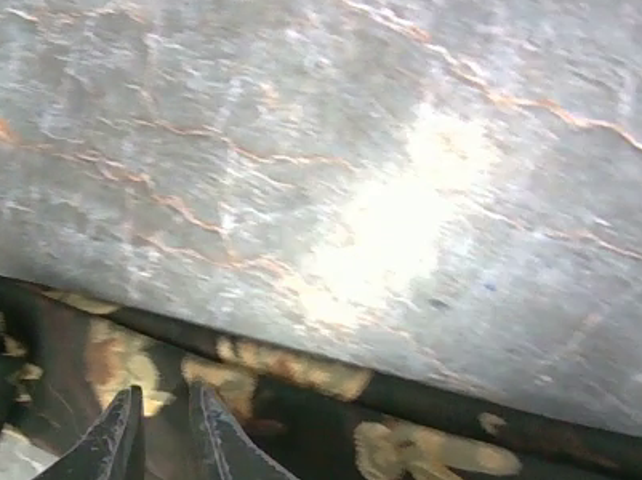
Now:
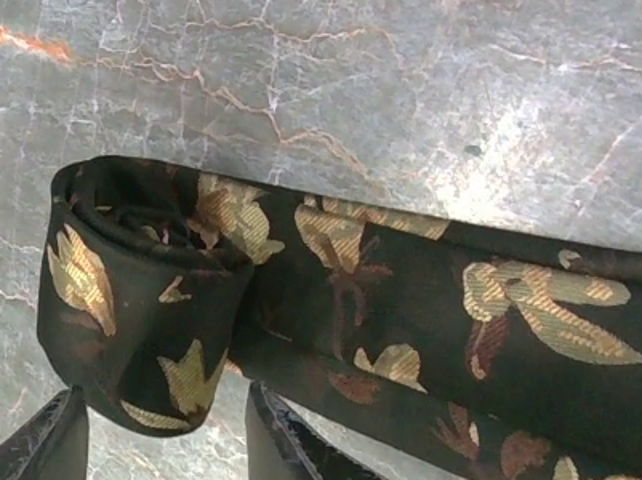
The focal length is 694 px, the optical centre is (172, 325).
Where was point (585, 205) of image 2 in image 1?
[554, 383]
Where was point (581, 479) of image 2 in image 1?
out of view
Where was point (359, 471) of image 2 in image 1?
on the gripper
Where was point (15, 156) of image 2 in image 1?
out of view
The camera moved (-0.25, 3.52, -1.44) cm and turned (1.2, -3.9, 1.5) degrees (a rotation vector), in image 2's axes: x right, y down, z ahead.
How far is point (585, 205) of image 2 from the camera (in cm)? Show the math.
Same point in image 1: (554, 383)
Lens distortion: small
Without the rotation = (554, 383) rotated by (-1.2, 3.9, -1.5) degrees = (621, 389)
Disparity in y = 389 - 205 = 184 px
Pixels from centre = 389 - 325 = 64 px
Depth = (focal length * move down - pixels from centre * move ahead) / disparity = (694 * 3.52 - 64 * (-1.44)) / 184 = (2442.88 - (-92.16)) / 184 = 2535.04 / 184 = 13.8 cm
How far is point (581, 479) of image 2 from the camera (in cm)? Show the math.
Same point in image 1: out of view, so can't triangulate
Depth: about 13.4 cm
